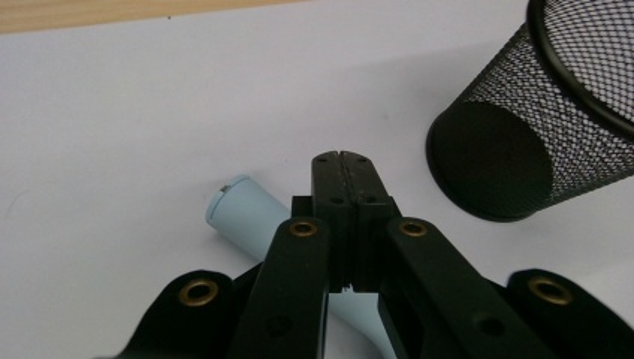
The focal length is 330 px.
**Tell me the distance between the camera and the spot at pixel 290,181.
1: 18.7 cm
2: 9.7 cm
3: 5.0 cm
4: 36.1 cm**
1: 18.7 cm

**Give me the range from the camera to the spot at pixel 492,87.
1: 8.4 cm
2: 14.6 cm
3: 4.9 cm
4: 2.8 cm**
2: 14.6 cm

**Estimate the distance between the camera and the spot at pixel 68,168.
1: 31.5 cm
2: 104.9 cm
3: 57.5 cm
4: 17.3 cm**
4: 17.3 cm

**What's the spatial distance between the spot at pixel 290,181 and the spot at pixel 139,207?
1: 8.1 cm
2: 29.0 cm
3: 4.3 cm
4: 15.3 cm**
1: 8.1 cm

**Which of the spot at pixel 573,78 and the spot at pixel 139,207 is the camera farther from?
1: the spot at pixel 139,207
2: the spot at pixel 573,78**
1: the spot at pixel 139,207

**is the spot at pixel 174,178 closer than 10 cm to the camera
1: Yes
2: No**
2: No

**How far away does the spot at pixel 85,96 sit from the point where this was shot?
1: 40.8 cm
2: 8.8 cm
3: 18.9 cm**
3: 18.9 cm

